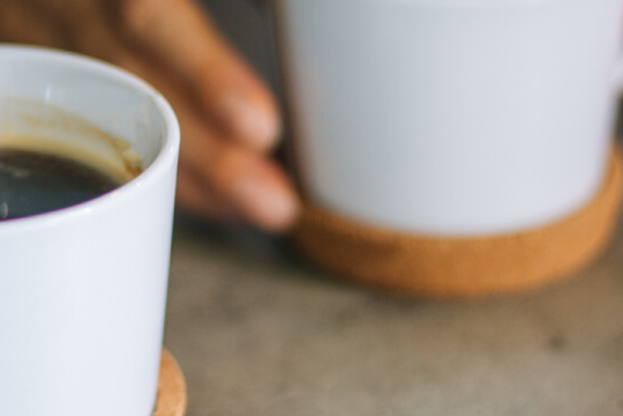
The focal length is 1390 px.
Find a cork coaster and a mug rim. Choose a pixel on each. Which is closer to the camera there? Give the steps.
Cork coaster: at (466, 254), depth: about 34.8 cm
Mug rim: at (1, 224), depth: about 22.7 cm
Compare the depths: 22.7 < 34.8
Closer to the camera: mug rim
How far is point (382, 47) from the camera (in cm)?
31.0
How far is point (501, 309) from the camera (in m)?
0.365
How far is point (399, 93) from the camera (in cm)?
31.8
